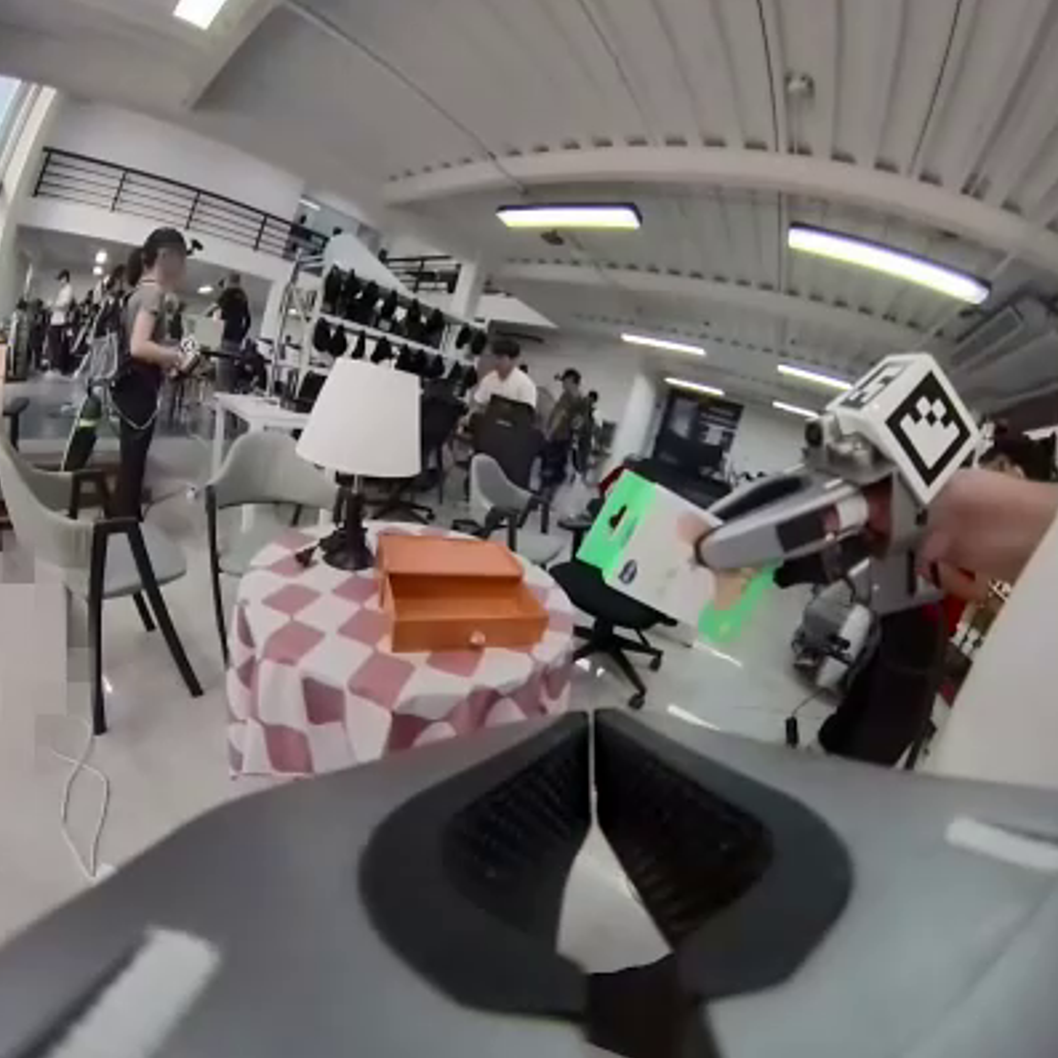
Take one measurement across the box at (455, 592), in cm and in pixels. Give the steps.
Actual span ≈ 25.2 cm
Opposite edges: (385, 592), (531, 592)
Apparent span = 531 − 385 = 146 px
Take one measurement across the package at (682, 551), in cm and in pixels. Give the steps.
Actual span ≈ 7.3 cm
Opposite edges: (653, 607), (705, 510)
Apparent span = √((705 − 653)² + (607 − 510)²) = 110 px
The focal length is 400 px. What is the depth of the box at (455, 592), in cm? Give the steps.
Depth = focal length × actual span / apparent span = 400 × 25.2 / 146 = 69.0 cm
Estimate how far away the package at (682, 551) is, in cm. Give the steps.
Depth = focal length × actual span / apparent span = 400 × 7.3 / 110 = 26.5 cm
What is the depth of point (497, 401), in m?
2.613
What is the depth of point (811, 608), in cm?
219.3
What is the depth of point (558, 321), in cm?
468.4
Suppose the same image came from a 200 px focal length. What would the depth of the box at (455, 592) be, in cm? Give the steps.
Depth = focal length × actual span / apparent span = 200 × 25.2 / 146 = 34.5 cm
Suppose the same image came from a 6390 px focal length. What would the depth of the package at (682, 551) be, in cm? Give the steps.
Depth = focal length × actual span / apparent span = 6390 × 7.3 / 110 = 424.1 cm
